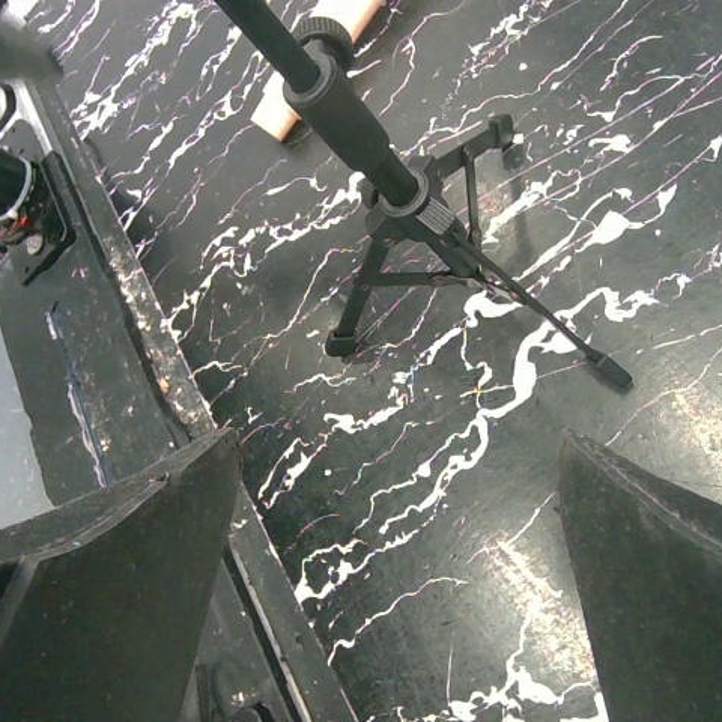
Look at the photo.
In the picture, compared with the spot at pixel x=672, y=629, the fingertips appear higher.
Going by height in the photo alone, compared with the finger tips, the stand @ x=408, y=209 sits higher.
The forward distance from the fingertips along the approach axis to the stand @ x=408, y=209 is 117 mm.
